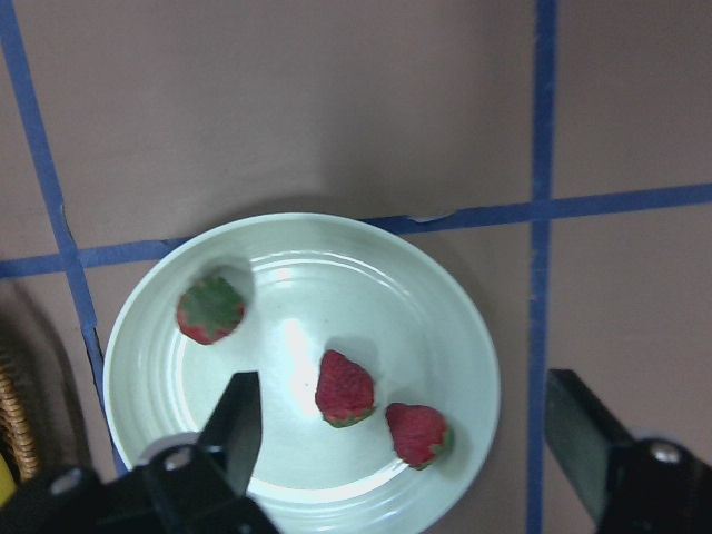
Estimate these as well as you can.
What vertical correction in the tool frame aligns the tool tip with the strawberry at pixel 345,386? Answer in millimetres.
down: 47 mm
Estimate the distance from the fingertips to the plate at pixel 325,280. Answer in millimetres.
about 122 mm
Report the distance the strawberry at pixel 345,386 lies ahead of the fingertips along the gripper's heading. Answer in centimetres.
about 10.3 cm
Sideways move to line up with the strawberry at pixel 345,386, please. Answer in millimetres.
left: 24 mm
